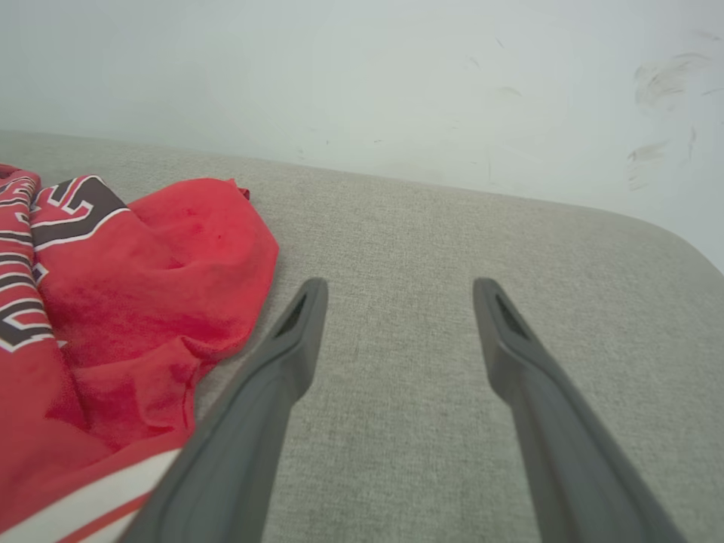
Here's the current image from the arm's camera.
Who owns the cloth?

I can't tell who owns the cloth from the photo.

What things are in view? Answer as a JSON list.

["red cloth", "grey fabric surface", "pale wall", "gripper fingers"]

Compare the depth of the red shirt at (142, 286) and the pale wall at (368, 75). Which is farther?

pale wall

Using depth, how far is the pale wall at (368, 75) from the red shirt at (142, 286)? I need it in millimetres. Number only.

397

So is the grey fabric cushion at (519, 226) further from the camera than 750 mm, would you say?

Nope.

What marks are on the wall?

Faint dark scuffs and smudges

What depth would a depth sensor at the camera report for pixel (272, 415)? I need it in millimetres. Number only.

74

